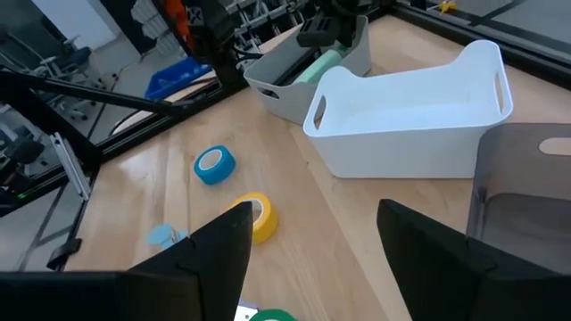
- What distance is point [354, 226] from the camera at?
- 31.3 centimetres.
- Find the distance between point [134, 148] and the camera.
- 65.1 centimetres.
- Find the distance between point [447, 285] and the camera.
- 6.7 centimetres.
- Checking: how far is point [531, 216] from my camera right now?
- 25.1 centimetres.
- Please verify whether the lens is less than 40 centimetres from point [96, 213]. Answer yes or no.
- No.
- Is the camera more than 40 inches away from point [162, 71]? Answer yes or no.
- Yes.
